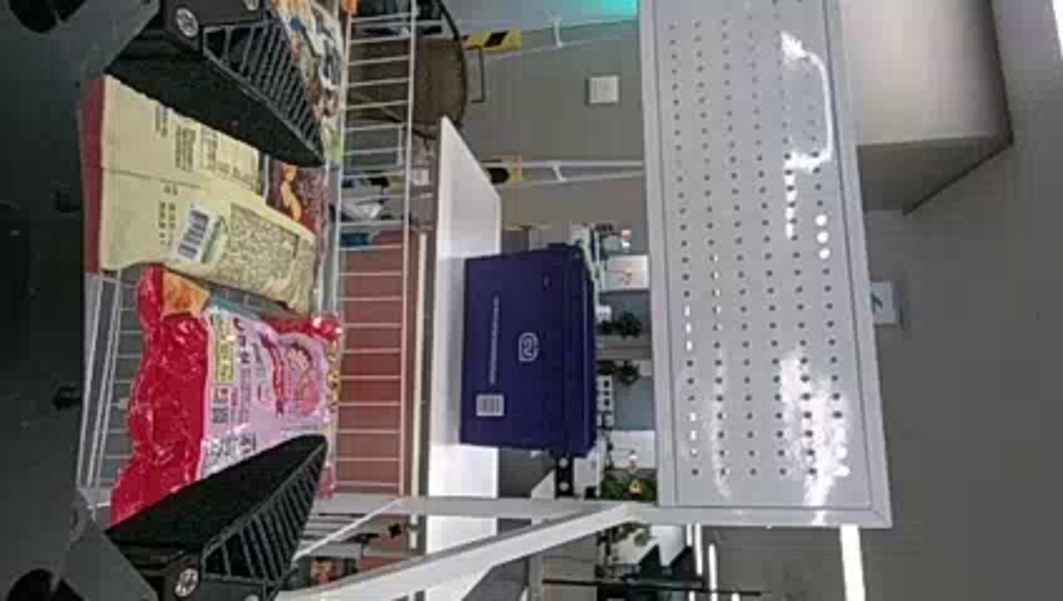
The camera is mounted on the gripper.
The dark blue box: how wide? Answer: 33.2 cm wide.
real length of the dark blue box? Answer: It's 48.7 cm long.
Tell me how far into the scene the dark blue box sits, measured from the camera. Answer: Estimated at 136.0 cm.
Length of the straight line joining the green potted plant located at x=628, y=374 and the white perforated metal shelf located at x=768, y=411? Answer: Looks like 847.6 cm.
